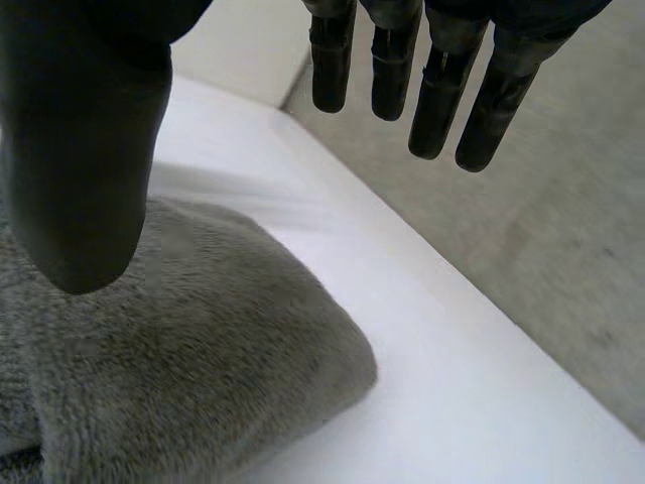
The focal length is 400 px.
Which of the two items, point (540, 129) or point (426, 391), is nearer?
point (426, 391)

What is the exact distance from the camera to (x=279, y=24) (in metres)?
0.803

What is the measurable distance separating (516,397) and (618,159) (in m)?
0.359

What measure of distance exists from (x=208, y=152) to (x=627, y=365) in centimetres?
64.0

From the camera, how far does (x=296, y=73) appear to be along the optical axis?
35.76 inches

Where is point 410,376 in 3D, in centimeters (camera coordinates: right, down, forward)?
(8.6, 12.9, 37.1)

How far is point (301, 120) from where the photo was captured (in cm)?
91.6

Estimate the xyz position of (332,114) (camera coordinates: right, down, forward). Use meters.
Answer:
(0.029, -0.269, 0.861)

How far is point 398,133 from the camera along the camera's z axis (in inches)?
29.89

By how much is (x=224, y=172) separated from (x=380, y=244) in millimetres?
247

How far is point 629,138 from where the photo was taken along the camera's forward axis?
0.533m

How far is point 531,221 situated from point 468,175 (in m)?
0.126

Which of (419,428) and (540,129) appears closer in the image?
(419,428)

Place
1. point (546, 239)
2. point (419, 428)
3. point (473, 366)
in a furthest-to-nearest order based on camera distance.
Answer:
point (546, 239) > point (473, 366) > point (419, 428)

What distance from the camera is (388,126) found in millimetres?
772

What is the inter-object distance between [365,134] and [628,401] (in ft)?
1.990

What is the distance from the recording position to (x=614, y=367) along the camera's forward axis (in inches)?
21.39

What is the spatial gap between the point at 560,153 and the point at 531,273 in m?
0.185

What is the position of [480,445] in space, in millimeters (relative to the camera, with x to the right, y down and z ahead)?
(141, 180, 343)

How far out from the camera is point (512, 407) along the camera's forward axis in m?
0.420

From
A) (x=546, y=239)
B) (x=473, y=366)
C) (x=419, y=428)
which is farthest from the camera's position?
(x=546, y=239)

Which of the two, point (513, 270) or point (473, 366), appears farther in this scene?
point (513, 270)

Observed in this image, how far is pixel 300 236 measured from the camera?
18.98 inches
